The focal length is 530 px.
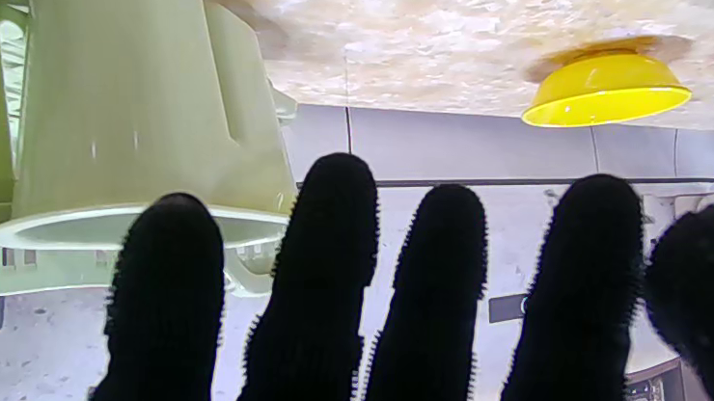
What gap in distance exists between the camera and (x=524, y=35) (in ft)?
1.46

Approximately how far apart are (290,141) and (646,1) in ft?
1.27

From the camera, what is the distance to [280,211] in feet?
0.70

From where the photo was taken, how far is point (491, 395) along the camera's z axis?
73.8 cm

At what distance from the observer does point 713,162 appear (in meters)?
1.03

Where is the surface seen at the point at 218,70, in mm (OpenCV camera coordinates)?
(-57, -53, 222)

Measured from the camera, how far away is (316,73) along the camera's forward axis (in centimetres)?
51.6

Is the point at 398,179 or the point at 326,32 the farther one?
the point at 398,179

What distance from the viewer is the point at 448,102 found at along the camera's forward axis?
2.168 feet

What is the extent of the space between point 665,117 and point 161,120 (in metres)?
0.85

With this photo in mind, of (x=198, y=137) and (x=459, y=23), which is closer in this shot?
(x=198, y=137)

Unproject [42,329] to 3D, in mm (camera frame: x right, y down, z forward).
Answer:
(-305, 126, 515)

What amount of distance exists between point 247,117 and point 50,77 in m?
0.07

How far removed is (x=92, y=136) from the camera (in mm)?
166

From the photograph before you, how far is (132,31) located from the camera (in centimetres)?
18.5

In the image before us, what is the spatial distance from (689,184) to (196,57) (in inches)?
41.70

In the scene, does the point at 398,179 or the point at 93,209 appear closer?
the point at 93,209

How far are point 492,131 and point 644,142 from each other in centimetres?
36.3

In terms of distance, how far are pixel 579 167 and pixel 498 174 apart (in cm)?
18.0

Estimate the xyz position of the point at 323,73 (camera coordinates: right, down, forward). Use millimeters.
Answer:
(-32, -121, 517)

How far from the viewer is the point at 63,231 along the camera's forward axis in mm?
185

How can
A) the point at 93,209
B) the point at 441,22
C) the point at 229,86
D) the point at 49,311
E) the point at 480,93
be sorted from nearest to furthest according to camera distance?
the point at 93,209 < the point at 229,86 < the point at 441,22 < the point at 49,311 < the point at 480,93

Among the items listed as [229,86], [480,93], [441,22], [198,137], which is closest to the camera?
[198,137]
